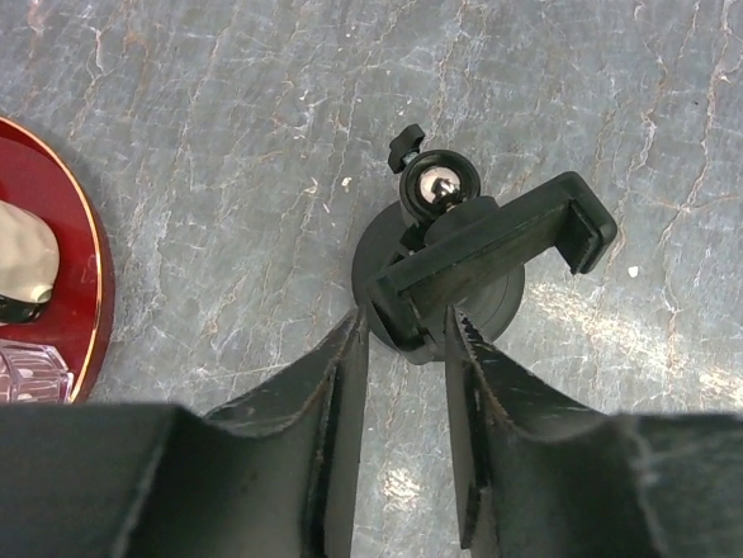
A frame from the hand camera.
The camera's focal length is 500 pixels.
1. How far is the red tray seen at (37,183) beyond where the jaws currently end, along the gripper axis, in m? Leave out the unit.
0.190
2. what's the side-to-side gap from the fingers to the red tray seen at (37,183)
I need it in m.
0.272 to the left
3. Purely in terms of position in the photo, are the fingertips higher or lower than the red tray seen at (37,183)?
lower
